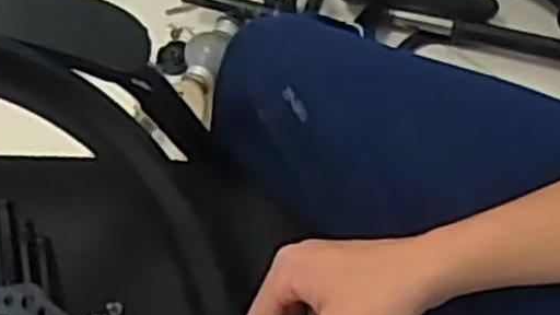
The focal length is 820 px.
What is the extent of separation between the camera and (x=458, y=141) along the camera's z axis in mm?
550

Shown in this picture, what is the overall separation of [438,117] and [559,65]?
65.8cm

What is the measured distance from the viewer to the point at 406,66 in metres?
0.567

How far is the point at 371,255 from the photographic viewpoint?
0.468 m

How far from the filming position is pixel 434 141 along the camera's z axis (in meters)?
0.551

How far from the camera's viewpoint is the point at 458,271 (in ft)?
1.474

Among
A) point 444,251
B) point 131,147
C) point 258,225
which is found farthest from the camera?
point 258,225

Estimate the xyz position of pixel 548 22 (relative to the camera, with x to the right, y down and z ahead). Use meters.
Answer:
(0.385, -0.193, 1.141)

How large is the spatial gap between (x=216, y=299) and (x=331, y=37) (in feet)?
0.629

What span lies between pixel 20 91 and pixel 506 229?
0.277 m

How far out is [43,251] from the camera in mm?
598

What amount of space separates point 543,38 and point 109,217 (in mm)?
751

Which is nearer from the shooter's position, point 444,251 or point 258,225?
point 444,251

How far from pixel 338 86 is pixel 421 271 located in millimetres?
155

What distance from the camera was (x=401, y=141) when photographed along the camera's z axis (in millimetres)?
551

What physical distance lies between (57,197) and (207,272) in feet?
0.496

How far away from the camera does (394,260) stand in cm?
45.8

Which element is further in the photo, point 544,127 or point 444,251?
point 544,127

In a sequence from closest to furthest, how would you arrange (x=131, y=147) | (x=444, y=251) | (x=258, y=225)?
(x=444, y=251)
(x=131, y=147)
(x=258, y=225)

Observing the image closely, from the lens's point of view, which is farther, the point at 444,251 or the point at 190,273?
the point at 190,273

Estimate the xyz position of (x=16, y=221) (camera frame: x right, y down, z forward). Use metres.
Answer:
(-0.187, 0.045, 0.608)

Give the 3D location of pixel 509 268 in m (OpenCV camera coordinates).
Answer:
(0.125, 0.060, 0.448)

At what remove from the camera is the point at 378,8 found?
3.804ft
